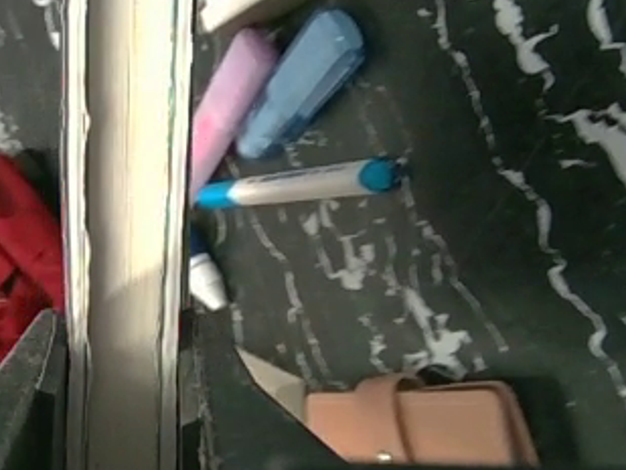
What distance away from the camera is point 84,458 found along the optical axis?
0.117m

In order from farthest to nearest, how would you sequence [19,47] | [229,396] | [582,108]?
[19,47] → [582,108] → [229,396]

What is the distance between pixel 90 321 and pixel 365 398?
23.9 centimetres

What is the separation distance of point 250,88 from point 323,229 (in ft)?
0.223

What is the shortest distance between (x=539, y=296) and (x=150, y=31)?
216 millimetres

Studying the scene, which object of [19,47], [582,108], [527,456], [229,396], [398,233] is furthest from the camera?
[19,47]

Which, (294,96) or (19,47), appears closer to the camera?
(294,96)

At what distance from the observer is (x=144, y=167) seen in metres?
0.115

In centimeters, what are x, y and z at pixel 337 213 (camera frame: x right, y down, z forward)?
(0.9, -0.9, 37.1)

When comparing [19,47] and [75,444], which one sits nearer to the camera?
[75,444]

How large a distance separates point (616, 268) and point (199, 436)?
20.4 cm

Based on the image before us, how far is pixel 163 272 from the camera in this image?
118 mm

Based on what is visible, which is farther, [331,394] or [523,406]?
[331,394]

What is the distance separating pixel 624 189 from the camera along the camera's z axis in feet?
0.899

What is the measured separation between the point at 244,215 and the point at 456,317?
13.0 centimetres

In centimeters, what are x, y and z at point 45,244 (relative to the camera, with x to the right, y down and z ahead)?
(-16.1, 0.6, 51.1)

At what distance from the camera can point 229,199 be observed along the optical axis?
413 mm

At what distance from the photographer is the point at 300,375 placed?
40.4cm

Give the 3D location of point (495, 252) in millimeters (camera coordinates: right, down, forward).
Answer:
(60, 6, 313)

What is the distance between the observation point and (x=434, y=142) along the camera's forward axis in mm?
325

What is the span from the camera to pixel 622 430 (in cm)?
28.7

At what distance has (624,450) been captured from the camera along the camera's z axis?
28.9cm

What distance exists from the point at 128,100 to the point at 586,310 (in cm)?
21.2
